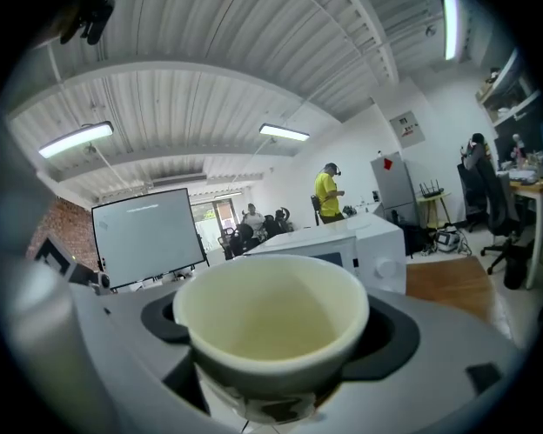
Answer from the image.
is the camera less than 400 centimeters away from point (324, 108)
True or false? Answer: true
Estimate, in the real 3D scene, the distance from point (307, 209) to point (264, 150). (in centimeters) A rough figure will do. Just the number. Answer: 201
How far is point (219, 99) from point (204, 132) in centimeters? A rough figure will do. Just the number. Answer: 74
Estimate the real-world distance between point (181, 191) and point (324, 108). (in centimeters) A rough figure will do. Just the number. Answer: 287
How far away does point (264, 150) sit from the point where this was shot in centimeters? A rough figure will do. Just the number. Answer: 315
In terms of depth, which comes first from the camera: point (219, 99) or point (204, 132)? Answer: point (219, 99)
